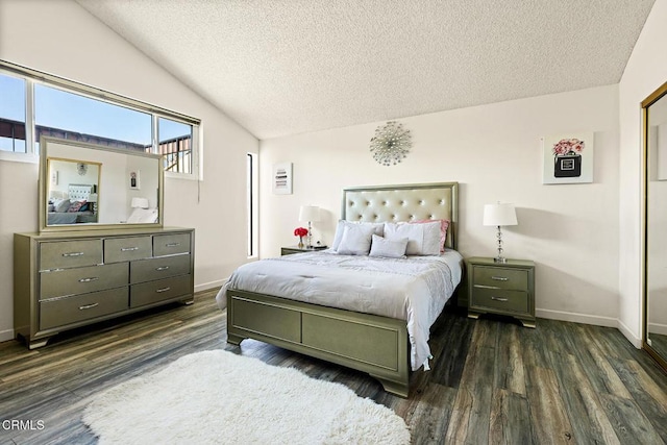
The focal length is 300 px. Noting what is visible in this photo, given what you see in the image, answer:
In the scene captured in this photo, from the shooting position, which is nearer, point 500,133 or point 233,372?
point 233,372

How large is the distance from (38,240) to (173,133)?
2130 millimetres

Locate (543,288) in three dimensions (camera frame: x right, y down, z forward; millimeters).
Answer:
(2350, 735, 3305)

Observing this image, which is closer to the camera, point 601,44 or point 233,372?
point 233,372

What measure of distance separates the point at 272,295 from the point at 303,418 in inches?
38.8

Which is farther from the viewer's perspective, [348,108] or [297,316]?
[348,108]

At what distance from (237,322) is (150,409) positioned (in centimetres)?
93

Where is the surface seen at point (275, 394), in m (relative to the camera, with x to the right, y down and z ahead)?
(-0.36, 1.08, 1.85)

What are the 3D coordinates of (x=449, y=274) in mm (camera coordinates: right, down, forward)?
(1106, 496, 2811)

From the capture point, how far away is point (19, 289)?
263 cm

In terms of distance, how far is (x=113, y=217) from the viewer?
10.9 ft

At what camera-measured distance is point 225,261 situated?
4.75 m

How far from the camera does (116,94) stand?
3.42 meters

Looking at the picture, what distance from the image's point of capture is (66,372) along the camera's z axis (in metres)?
2.14

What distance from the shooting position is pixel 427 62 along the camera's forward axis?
3125mm

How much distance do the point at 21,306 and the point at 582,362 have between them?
186 inches

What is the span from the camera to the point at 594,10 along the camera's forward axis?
7.84 feet

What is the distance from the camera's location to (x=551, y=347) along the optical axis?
2566 mm

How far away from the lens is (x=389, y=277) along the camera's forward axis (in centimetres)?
207

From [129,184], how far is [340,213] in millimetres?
2752

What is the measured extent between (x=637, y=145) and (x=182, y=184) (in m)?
5.05

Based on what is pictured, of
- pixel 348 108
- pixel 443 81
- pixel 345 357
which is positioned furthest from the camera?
pixel 348 108

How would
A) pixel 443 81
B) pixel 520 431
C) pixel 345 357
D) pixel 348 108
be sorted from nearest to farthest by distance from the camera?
pixel 520 431, pixel 345 357, pixel 443 81, pixel 348 108
